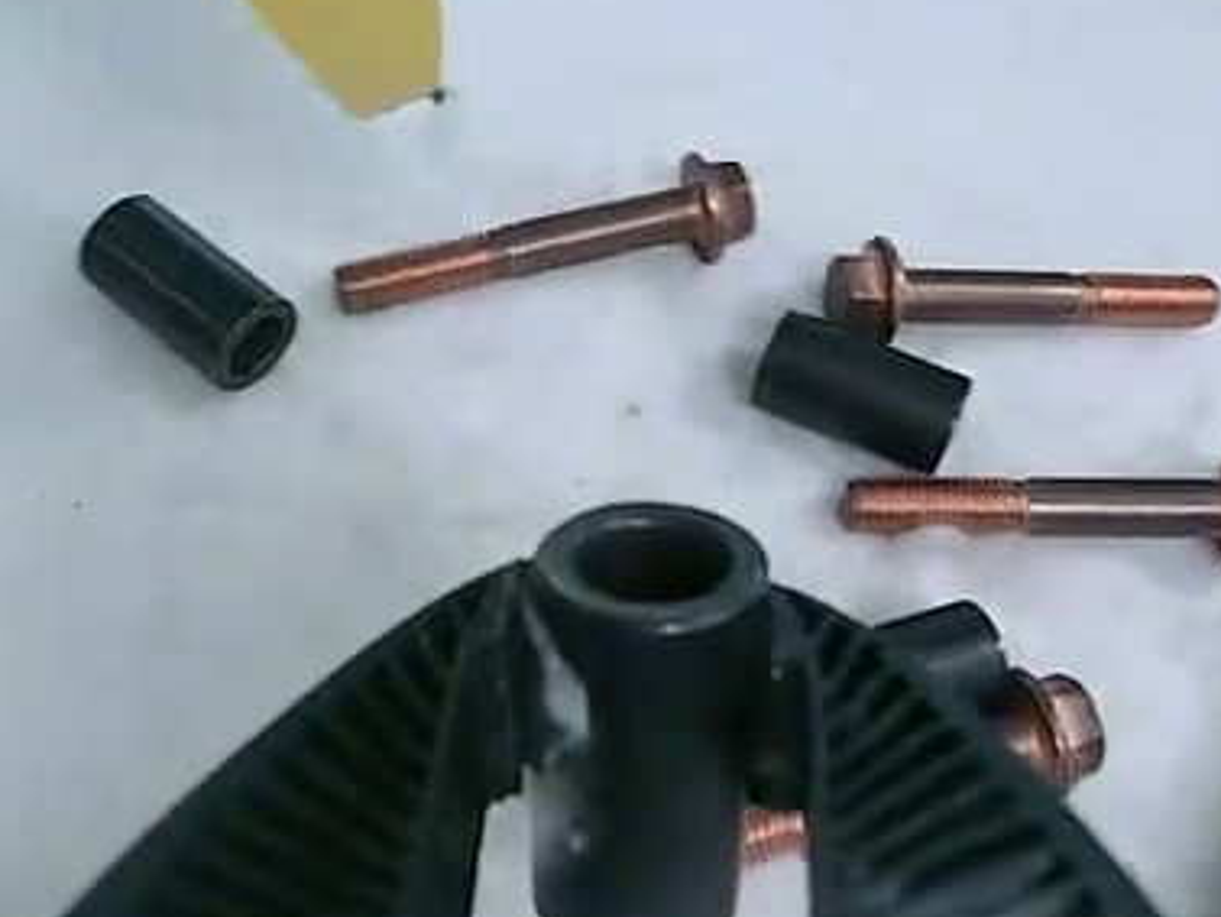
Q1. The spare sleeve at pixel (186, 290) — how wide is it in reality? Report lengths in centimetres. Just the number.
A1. 1.7

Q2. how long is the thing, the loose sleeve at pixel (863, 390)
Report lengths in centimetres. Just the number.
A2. 3.3

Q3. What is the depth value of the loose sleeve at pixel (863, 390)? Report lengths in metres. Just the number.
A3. 0.234

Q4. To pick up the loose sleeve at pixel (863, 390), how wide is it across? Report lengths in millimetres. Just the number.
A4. 16

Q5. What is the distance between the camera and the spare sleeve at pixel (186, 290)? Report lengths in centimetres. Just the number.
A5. 22.9

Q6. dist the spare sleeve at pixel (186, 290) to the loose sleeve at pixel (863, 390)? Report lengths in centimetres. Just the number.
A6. 10.8

